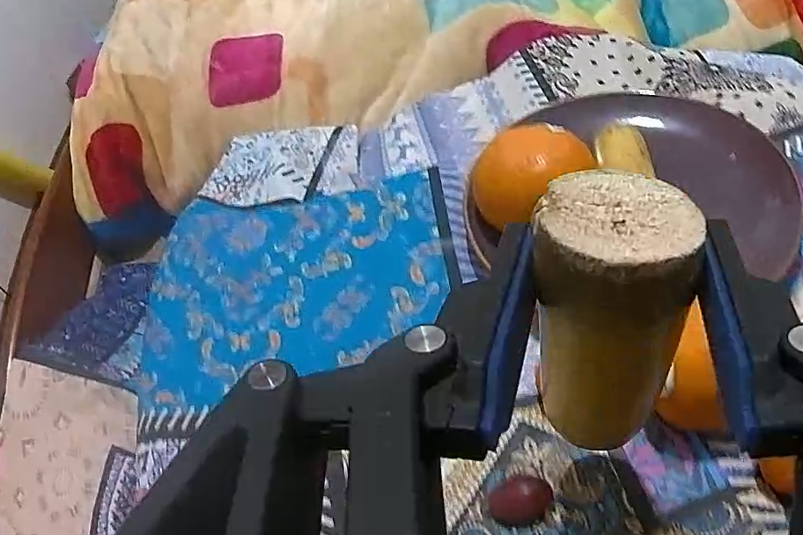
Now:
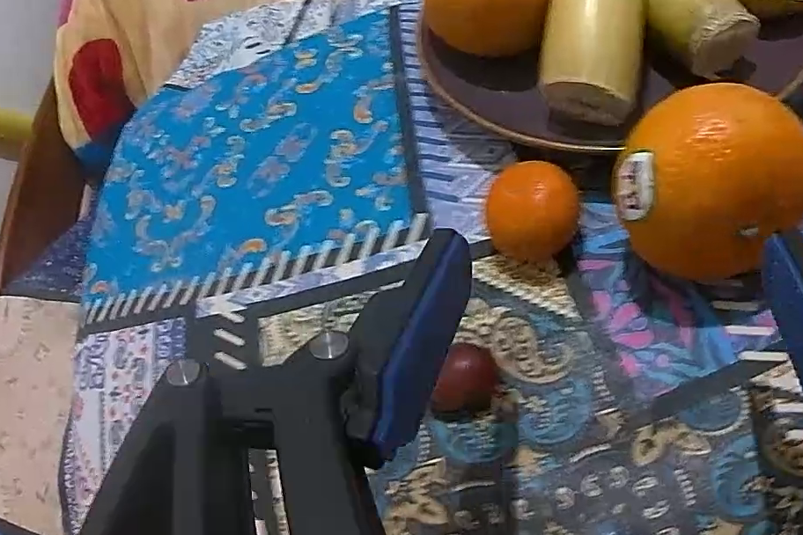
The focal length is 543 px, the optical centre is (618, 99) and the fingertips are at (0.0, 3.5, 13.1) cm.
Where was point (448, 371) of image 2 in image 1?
[513, 493]
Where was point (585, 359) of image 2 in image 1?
[614, 485]
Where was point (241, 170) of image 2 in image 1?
[305, 312]
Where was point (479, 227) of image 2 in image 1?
[527, 381]
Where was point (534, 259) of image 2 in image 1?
[572, 410]
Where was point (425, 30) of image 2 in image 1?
[471, 207]
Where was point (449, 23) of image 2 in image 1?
[494, 206]
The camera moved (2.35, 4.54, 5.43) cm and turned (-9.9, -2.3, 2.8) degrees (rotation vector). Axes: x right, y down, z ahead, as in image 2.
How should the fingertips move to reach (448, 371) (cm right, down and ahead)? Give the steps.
In image 1: (513, 493)
Lens distortion: noticeable, but triangulation still works here
Corrected for the turn = (513, 493) rotated by (9.9, 2.3, -2.8) degrees = (560, 366)
Disparity in x = 560 - 448 = 112 px
Pixels from centre = 560 - 618 = -58 px
Depth = (focal length · move right - pixels from centre · move ahead) / disparity = (543 · 2.35 - (-58) · 5.43) / 112 = (1276.05 - (-314.94)) / 112 = 1590.99 / 112 = 14.2 cm
Right of the camera ≈ -5.1 cm
Down from the camera ≈ 8.1 cm
Offset = (right, down, depth) - fingertips = (-5.1, 8.1, 14.2) - (0.0, 3.5, 13.1) = (-5.1, 4.6, 1.1) cm
Between the fingers? no
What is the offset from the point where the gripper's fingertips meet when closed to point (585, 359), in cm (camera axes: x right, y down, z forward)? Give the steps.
In image 1: (614, 485)
Lens distortion: too large to triangulate
Depth by eye ≈ 15.3 cm
Right of the camera ≈ -1.0 cm
Down from the camera ≈ 8.0 cm
Offset = (right, down, depth) - fingertips = (-1.0, 8.0, 15.3) - (0.0, 3.5, 13.1) = (-1.0, 4.5, 2.2) cm
Between the fingers? no
